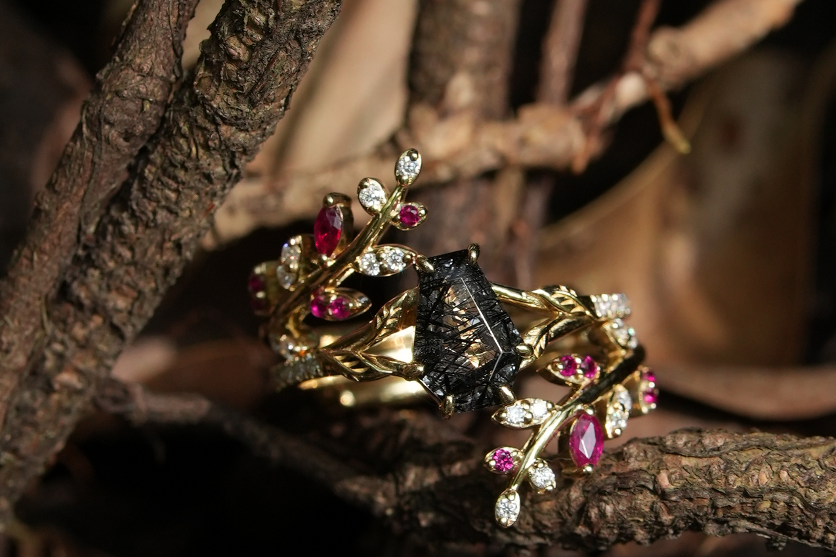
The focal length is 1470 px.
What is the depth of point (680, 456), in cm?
7.5
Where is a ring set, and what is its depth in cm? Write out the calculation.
Location: (451, 339)
Opposite edges: (257, 266), (644, 413)
Apparent span = √((644 - 257)² + (413 - 266)²) = 414 px
Real span ≈ 2.4 cm
Distance = focal length × real span / apparent span = 1470 × 2.4 / 414 = 8.5 cm
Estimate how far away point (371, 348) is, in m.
0.087
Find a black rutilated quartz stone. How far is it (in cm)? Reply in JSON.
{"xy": [464, 334], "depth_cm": 8.2}
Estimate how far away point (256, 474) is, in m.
0.104
